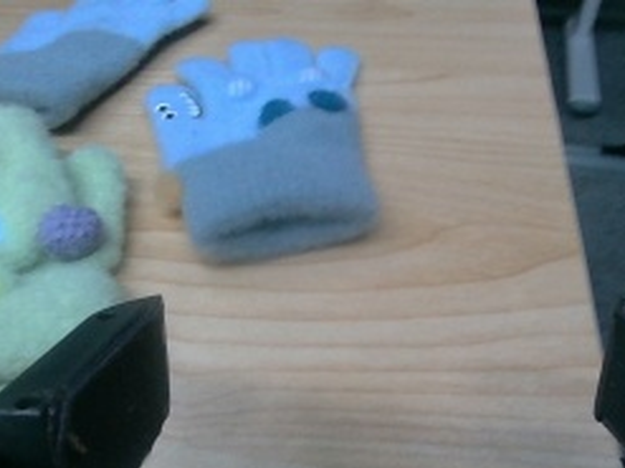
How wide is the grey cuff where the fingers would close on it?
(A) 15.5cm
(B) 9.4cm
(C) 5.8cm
C

